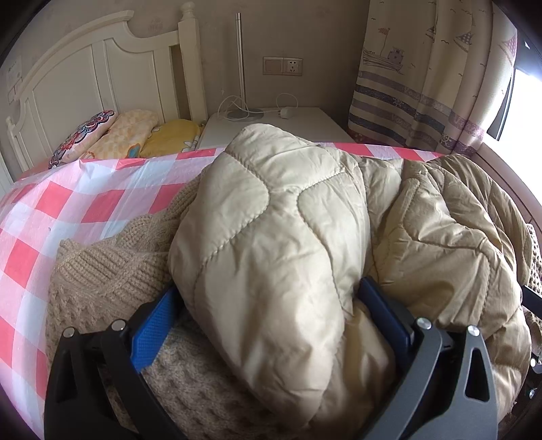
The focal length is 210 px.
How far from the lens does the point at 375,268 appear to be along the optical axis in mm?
111

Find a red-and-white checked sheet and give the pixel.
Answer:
(67,203)

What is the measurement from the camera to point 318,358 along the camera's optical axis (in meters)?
0.062

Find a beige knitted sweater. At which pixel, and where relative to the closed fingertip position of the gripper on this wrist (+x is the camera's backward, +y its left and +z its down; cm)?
(111, 267), offset (2.4, 10.3, -0.7)

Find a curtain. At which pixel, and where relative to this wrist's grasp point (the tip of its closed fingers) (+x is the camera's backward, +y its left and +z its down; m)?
(423, 84), offset (-0.271, -0.471, -0.464)

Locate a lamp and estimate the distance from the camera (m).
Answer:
[240, 67], 0.703 m

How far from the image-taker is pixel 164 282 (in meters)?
0.106

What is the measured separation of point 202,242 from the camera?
0.082 m

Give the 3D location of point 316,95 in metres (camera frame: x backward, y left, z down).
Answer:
(-0.840, -0.217, -0.609)

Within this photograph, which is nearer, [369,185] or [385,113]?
[369,185]

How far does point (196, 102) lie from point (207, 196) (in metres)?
0.898

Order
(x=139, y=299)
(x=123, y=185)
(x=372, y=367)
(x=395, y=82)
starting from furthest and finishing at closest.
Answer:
(x=395, y=82)
(x=123, y=185)
(x=139, y=299)
(x=372, y=367)

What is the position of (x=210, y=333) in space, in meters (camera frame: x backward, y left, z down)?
(-0.073, 0.024, 0.043)

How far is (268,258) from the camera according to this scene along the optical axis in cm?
7.5

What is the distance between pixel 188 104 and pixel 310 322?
980 millimetres

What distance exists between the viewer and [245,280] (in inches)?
2.90

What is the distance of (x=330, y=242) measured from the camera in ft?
0.287

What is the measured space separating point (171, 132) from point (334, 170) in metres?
0.797

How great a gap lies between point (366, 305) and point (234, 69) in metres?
0.957

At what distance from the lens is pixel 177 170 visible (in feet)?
0.759
